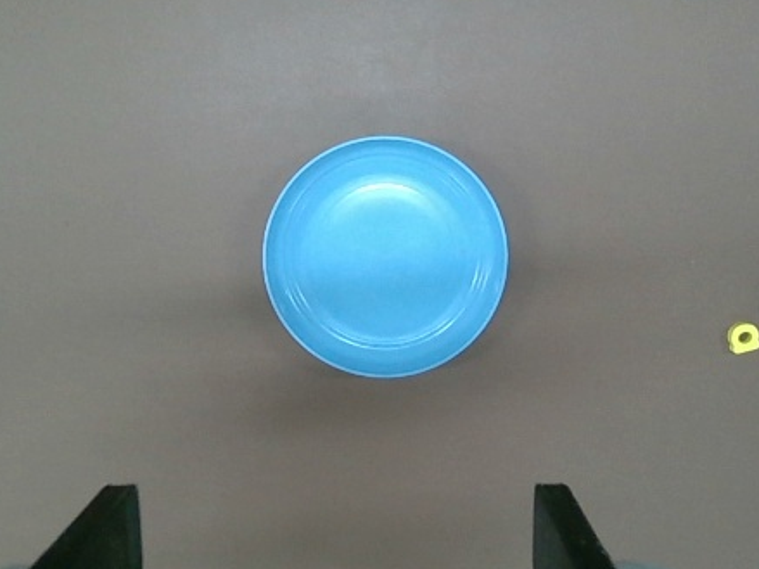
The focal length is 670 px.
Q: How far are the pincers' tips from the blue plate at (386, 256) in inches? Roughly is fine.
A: 16
